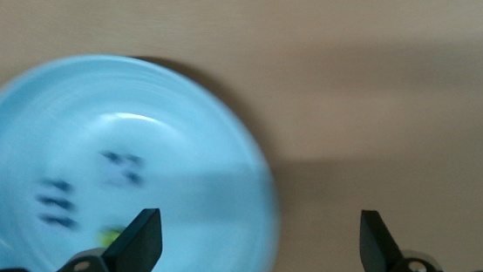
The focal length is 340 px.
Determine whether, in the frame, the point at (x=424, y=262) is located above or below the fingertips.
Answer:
The point at (x=424, y=262) appears below the fingertips in the frame.
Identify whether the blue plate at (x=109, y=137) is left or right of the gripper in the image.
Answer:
Should be left.
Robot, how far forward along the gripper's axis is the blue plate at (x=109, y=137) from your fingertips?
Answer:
Approximately 64 mm.
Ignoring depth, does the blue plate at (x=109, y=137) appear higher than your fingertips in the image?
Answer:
Yes.
